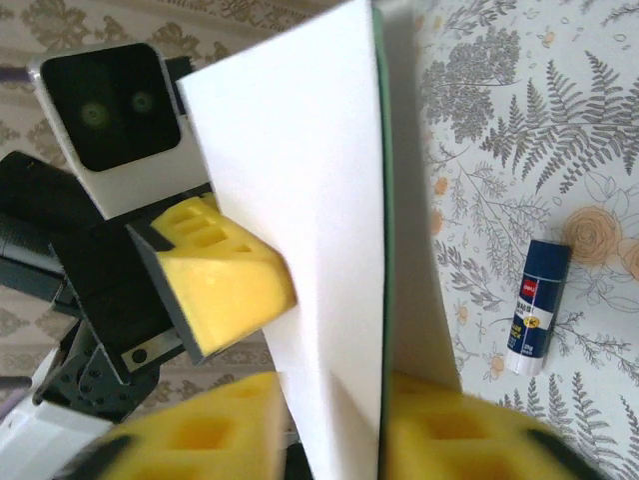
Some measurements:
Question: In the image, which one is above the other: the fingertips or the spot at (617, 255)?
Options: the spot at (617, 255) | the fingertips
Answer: the spot at (617, 255)

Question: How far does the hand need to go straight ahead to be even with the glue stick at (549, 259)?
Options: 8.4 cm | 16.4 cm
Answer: 16.4 cm

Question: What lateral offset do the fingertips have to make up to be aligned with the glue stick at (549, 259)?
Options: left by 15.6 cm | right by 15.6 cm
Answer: right by 15.6 cm

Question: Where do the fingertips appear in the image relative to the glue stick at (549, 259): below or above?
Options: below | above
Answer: below

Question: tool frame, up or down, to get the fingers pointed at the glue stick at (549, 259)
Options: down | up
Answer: down

